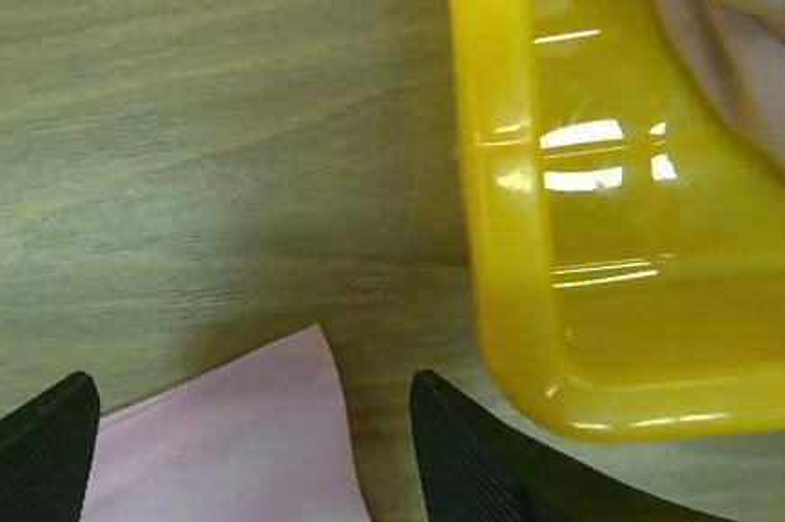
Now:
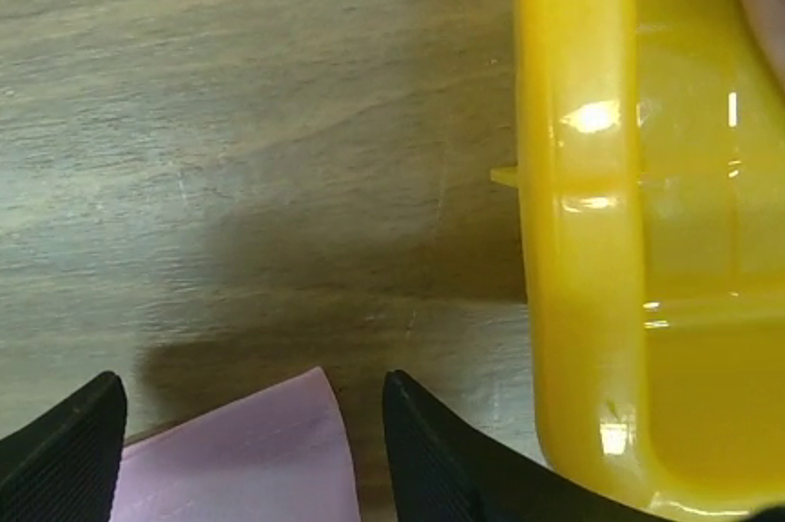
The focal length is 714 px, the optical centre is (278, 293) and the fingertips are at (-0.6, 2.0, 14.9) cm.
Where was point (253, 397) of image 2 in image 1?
[256, 353]
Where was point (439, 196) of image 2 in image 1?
[416, 177]
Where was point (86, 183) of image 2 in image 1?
[118, 171]
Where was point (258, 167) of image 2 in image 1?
[262, 155]
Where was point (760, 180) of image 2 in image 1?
[682, 158]
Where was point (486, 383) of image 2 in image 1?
[464, 336]
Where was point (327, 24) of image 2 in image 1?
[320, 34]
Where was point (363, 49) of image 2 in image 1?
[350, 54]
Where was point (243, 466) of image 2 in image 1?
[248, 416]
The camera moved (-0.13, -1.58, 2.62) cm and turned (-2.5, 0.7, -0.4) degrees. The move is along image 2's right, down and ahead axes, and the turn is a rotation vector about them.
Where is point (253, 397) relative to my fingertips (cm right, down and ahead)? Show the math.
Match in image 1: (256, 353)
Lens distortion: small
Without the rotation = (256, 353) rotated by (2.5, -0.7, 0.4) degrees = (247, 322)
Disparity in y = 322 - 397 = -75 px
Pixels from centre = 322 - 293 = 29 px
Depth = (focal length × move down - pixels from centre × move ahead) / disparity = (714 × (-1.58) - 29 × 2.62) / (-75) = (-1128.12 - 75.98) / (-75) = -1204.1 / (-75) = 16.1 cm
Right of the camera = (x - centre x) × depth / focal length = (253 - 278) × 16.1 / 714 = -0.6 cm
Down from the camera = (y - centre y) × depth / focal length = (397 - 293) × 16.1 / 714 = 2.3 cm
From the fingertips = (right, down, depth) - fingertips = (-0.6, 2.3, 16.1) - (-0.6, 2.0, 14.9) = (0.0, 0.3, 1.2) cm
Is that point where the fingertips would close? maybe
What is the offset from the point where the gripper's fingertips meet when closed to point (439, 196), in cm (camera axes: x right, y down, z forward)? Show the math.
Match in image 1: (416, 177)
Lens distortion: small
Without the rotation = (416, 177) rotated by (2.5, -0.7, 0.4) degrees = (409, 146)
Disparity in y = 146 - 196 = -50 px
Pixels from centre = 146 - 293 = -147 px
Depth = (focal length × move down - pixels from centre × move ahead) / disparity = (714 × (-1.58) - (-147) × 2.62) / (-50) = (-1128.12 - (-385.14)) / (-50) = -742.98 / (-50) = 14.9 cm
Right of the camera = (x - centre x) × depth / focal length = (439 - 278) × 14.9 / 714 = 3.4 cm
Down from the camera = (y - centre y) × depth / focal length = (196 - 293) × 14.9 / 714 = -2.0 cm
From the fingertips = (right, down, depth) - fingertips = (3.4, -2.0, 14.9) - (-0.6, 2.0, 14.9) = (4.0, -4.0, 0.0) cm
Is that point where the fingertips would close? no
